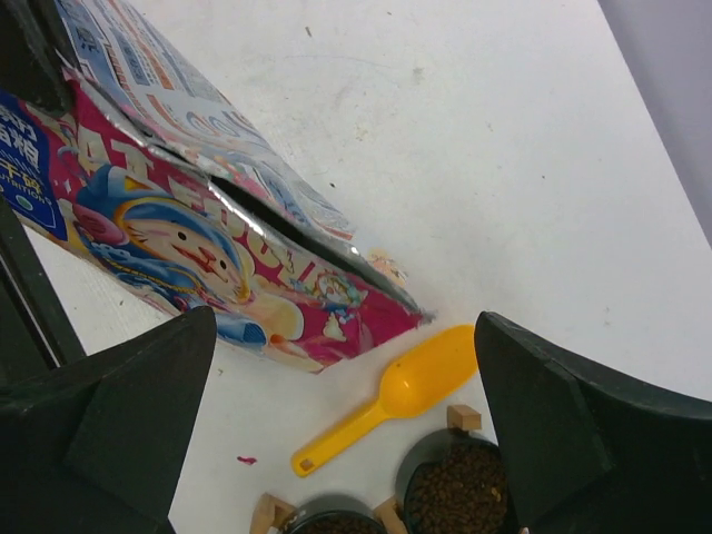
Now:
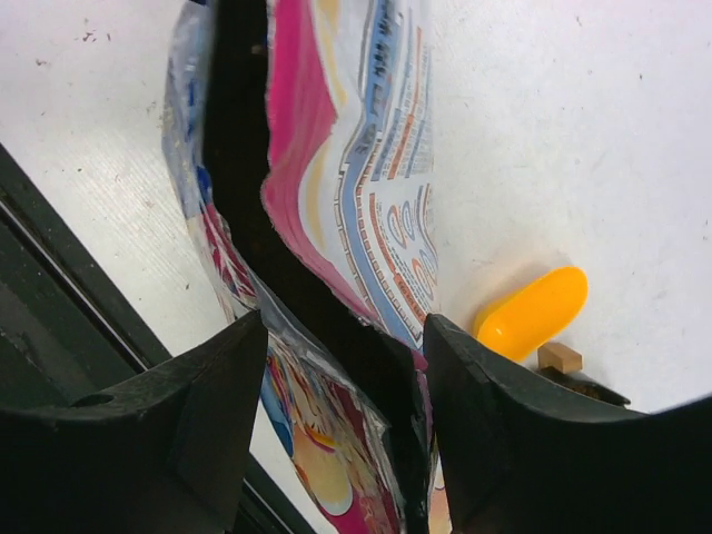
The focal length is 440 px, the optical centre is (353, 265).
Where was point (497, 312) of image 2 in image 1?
[404, 362]
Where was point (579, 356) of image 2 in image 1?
[478, 415]
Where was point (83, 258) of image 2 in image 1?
[34, 264]
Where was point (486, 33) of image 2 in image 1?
[414, 128]
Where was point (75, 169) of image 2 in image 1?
hidden
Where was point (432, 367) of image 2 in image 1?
on the gripper
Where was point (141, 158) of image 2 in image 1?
hidden
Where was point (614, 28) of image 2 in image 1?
[521, 138]
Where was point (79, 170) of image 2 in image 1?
hidden
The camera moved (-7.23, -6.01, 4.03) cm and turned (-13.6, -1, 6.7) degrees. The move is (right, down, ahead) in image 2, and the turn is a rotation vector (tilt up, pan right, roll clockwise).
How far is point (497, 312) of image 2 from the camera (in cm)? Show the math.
In image 1: (404, 362)
Lens distortion: small
Corrected for the turn = (404, 362) rotated by (13.6, 1, -6.7) degrees = (415, 249)
Disparity in x = 415 − 497 = -82 px
Pixels from centre = 415 − 353 = 62 px
Depth = (focal length × move right − pixels from centre × move ahead) ÷ disparity = (440 × (-7.23) − 62 × 4.03) ÷ (-82) = (-3181.2 − 249.86) ÷ (-82) = -3431.06 ÷ (-82) = 41.8 cm
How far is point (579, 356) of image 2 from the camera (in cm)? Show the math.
In image 1: (478, 415)
Lens distortion: small
Corrected for the turn = (478, 415) rotated by (13.6, 1, -6.7) degrees = (490, 291)
Disparity in x = 490 − 579 = -89 px
Pixels from centre = 490 − 353 = 137 px
Depth = (focal length × move right − pixels from centre × move ahead) ÷ disparity = (440 × (-7.23) − 137 × 4.03) ÷ (-89) = (-3181.2 − 552.11) ÷ (-89) = -3733.31 ÷ (-89) = 41.9 cm
